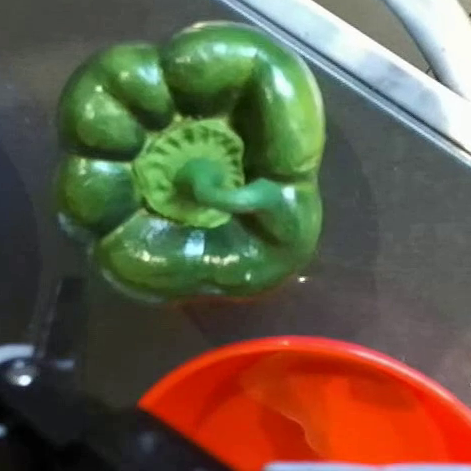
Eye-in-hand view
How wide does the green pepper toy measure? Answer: 6.6 cm
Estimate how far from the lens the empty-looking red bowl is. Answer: 27.7 cm
